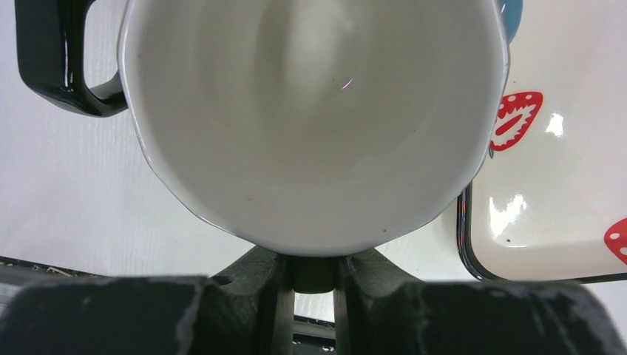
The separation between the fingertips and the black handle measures four inches.
